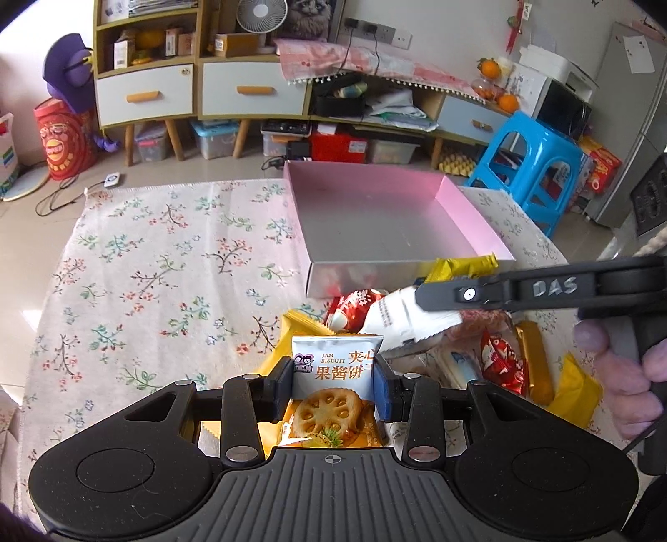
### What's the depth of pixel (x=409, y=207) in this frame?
approximately 0.433 m

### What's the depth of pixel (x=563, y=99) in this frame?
approximately 0.989 m

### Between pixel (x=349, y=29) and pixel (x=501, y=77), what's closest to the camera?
pixel (x=349, y=29)

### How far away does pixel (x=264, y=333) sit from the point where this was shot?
approximately 0.263 m

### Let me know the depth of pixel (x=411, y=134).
approximately 1.133 m

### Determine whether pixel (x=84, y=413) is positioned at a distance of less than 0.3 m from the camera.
yes

